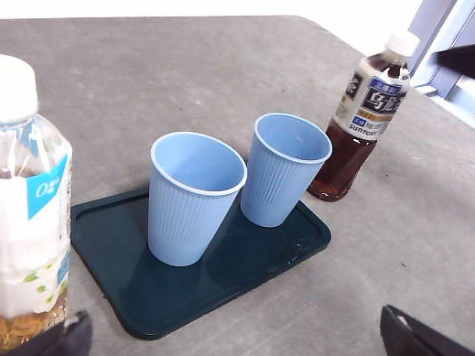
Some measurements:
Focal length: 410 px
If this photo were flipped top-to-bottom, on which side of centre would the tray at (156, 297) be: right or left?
Left
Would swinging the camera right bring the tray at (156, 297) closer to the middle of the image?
No
